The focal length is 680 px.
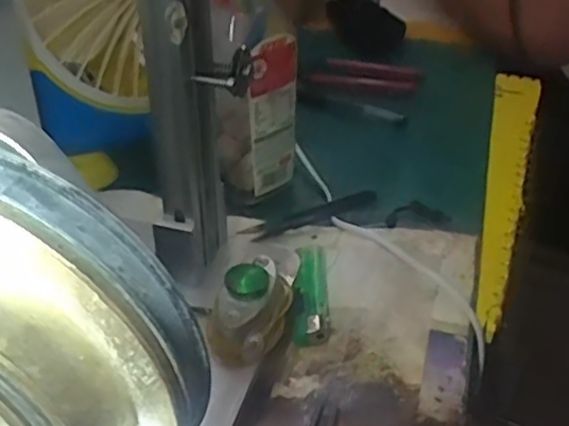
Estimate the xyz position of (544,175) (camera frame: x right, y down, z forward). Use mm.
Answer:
(360, -52, 958)

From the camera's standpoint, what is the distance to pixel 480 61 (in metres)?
0.719

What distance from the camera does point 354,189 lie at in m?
0.621

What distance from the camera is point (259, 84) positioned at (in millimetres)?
439

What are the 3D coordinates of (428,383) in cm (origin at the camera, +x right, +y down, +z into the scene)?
(7.5, 8.9, 35.6)

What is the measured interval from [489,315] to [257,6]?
0.236 meters

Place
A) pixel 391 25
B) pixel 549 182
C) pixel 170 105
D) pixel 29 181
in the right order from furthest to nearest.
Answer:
pixel 549 182 → pixel 391 25 → pixel 170 105 → pixel 29 181

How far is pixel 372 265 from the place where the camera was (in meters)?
0.421

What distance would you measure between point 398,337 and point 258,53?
0.627 ft

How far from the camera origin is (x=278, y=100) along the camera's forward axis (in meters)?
0.454

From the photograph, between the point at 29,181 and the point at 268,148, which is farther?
the point at 268,148

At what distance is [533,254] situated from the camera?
1074 millimetres

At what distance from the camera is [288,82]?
45.0 centimetres

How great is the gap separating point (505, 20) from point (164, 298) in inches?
23.75

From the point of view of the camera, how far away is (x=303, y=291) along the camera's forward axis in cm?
40.5

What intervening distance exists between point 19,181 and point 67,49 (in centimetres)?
34.7

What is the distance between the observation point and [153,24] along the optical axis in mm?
313

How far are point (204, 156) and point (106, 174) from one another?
0.564 feet

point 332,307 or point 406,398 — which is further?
point 332,307

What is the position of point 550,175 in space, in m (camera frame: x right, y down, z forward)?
(0.367, -0.052, 0.953)

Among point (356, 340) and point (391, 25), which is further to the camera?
point (391, 25)

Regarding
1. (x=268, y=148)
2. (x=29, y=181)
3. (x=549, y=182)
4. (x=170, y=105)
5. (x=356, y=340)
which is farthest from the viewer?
(x=549, y=182)

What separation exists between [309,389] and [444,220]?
15.7 centimetres
